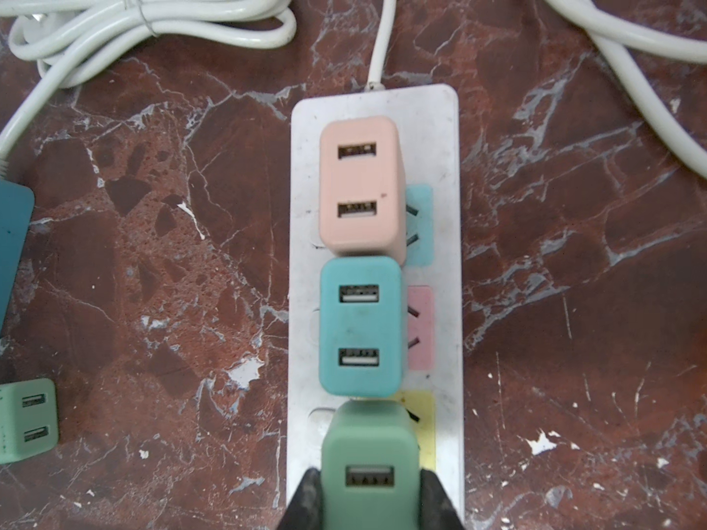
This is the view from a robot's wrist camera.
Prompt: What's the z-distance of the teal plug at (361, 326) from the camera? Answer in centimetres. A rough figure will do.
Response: 10

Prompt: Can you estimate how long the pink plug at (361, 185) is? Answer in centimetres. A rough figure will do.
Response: 4

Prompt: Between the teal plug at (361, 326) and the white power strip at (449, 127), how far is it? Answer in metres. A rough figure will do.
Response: 0.10

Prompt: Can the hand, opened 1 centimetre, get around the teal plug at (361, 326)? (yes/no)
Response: No

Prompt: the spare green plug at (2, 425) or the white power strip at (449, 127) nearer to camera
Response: white power strip

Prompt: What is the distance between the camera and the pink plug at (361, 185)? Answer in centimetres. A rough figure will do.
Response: 10

